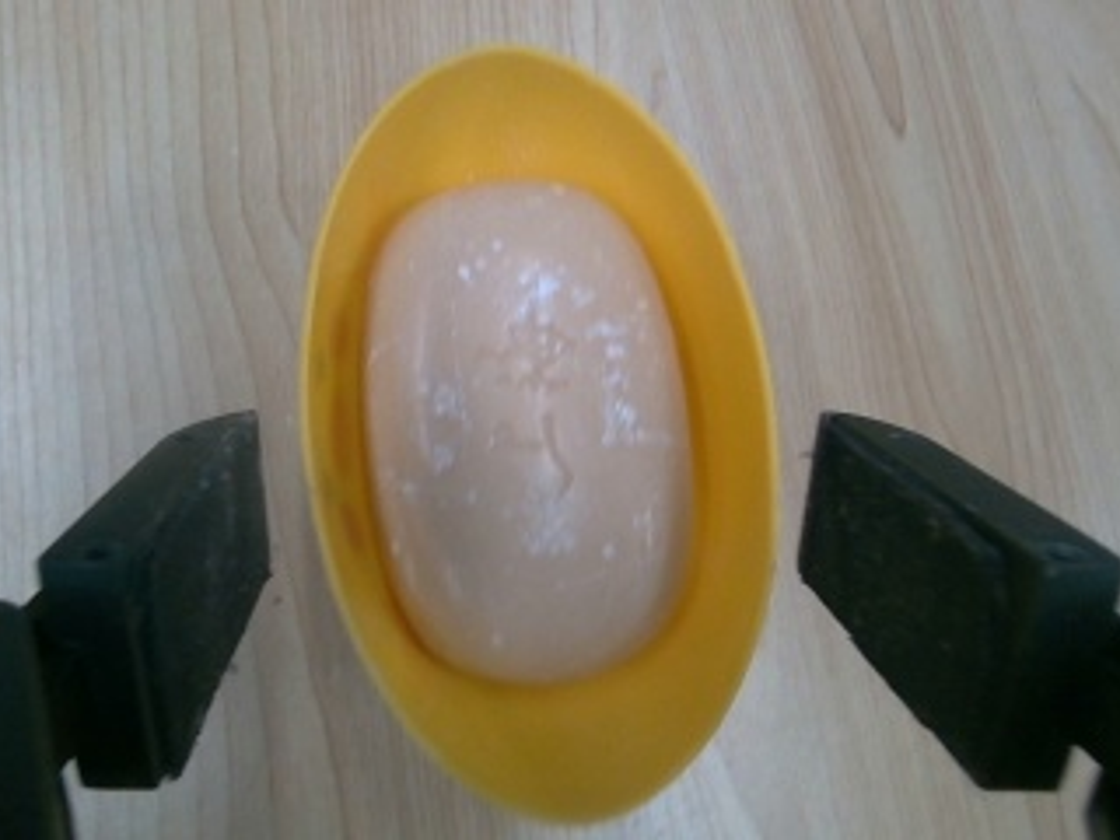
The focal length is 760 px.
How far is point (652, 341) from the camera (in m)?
0.132
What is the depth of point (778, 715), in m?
0.167
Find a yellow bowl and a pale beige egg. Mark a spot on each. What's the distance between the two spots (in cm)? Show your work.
Yellow bowl: at (572, 747), depth ~ 12.5 cm
Pale beige egg: at (530, 442), depth ~ 12.6 cm
Gap across the image ~ 5.0 cm
Depth gap = 12.6 - 12.5 = 0.1 cm
Straight-line distance = sqrt(gap across the image**2 + depth gap**2) = sqrt(5.0**2 + 0.1**2) = 5.0 cm
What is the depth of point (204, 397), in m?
0.180
